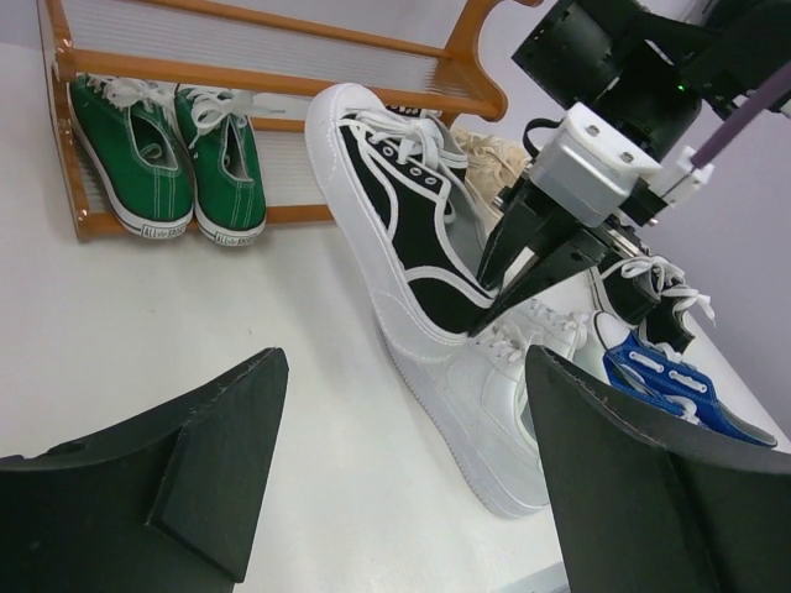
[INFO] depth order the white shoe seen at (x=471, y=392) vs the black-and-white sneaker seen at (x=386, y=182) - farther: white shoe
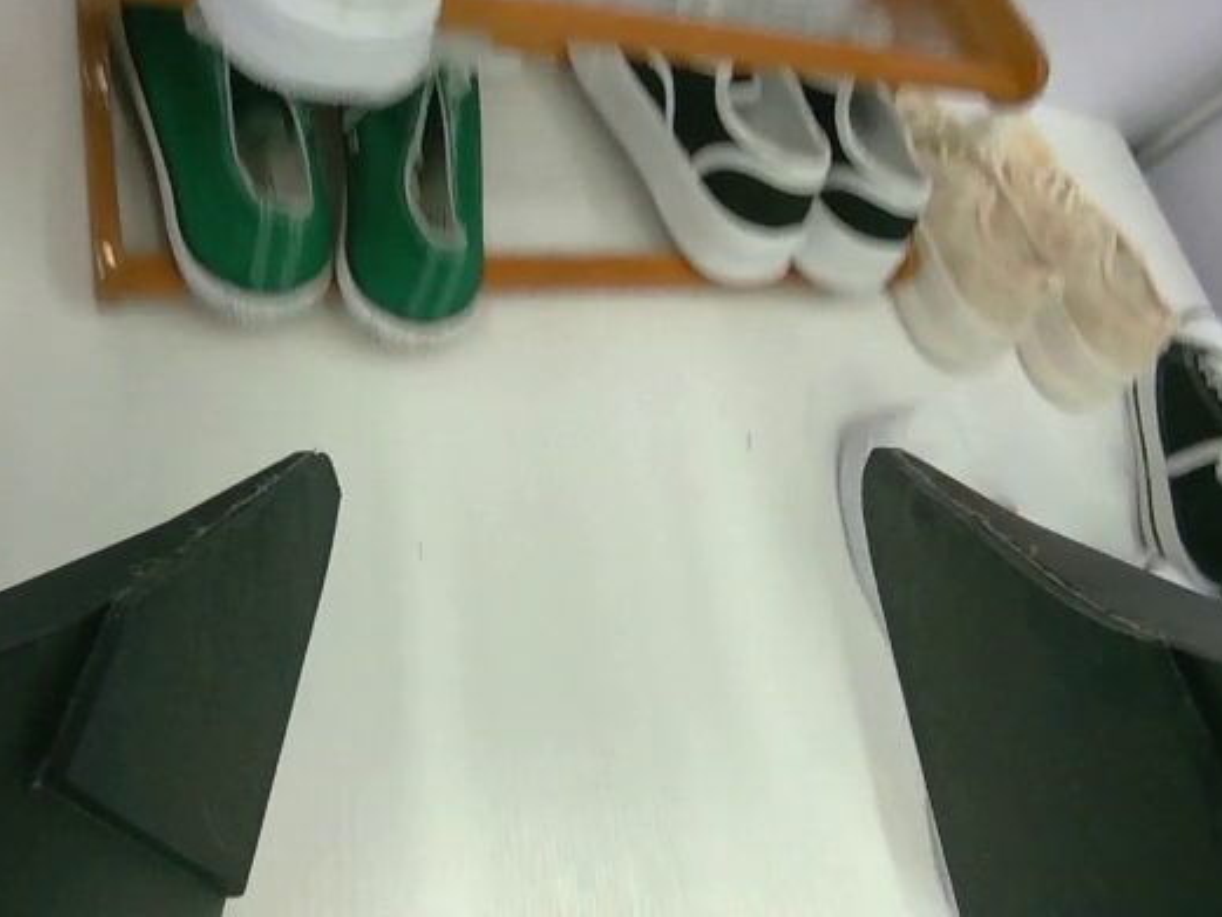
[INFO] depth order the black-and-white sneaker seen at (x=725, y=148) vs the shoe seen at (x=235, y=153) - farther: black-and-white sneaker
